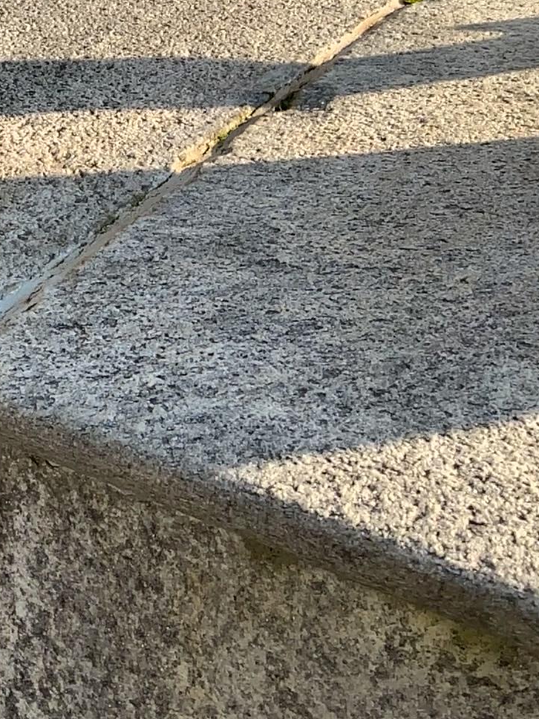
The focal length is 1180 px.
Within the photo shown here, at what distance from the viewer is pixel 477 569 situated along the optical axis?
0.56 m

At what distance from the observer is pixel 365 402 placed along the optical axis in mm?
655

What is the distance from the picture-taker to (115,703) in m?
0.96

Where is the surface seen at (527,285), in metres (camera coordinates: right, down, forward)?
(0.16, -0.05, 0.76)

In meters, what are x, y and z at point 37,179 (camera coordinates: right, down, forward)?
(-0.17, -0.14, 0.88)

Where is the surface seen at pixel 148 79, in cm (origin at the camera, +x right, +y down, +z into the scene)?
(-11, -25, 104)

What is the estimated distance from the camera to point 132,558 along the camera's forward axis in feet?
2.83

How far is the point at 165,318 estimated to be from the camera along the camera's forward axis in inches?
28.4

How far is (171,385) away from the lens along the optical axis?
665mm

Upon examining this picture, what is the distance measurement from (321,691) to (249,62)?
554mm

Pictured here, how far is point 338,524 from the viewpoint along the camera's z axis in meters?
0.58

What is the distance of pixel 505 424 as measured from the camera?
2.10 ft

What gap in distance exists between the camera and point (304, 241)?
31.6 inches
